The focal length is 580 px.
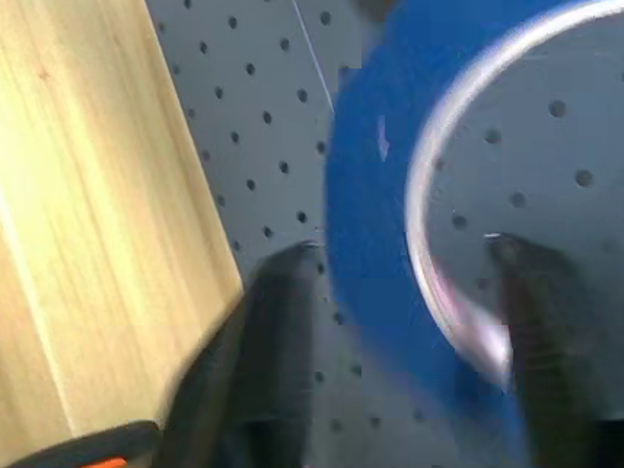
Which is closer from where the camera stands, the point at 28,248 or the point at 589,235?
the point at 589,235

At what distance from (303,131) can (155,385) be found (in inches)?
5.07

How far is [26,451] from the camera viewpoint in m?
0.218

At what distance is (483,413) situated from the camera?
0.107 metres

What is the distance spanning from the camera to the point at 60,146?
260 millimetres

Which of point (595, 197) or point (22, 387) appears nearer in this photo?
point (595, 197)

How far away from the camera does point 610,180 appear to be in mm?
177

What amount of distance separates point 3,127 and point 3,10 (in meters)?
0.057

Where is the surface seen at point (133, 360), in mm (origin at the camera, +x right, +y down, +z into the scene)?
(-77, 55, 256)

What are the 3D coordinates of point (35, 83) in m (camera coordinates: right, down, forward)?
(-0.122, -0.067, 0.260)

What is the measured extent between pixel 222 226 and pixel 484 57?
0.214 m

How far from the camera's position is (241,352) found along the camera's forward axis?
0.076m

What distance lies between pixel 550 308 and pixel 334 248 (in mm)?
45

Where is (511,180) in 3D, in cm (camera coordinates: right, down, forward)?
(7.0, -1.9, 19.7)

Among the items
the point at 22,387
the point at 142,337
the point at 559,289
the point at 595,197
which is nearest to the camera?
the point at 559,289

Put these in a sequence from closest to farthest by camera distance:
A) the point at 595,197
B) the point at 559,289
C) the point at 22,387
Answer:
the point at 559,289 < the point at 595,197 < the point at 22,387

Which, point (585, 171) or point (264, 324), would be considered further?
point (585, 171)

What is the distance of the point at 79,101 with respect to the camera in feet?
0.892

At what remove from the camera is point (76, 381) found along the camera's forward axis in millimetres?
237

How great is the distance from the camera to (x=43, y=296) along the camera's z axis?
0.778 ft

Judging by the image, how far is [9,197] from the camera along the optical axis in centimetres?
23.9

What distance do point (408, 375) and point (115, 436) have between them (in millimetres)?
158

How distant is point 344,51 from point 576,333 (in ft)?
0.585
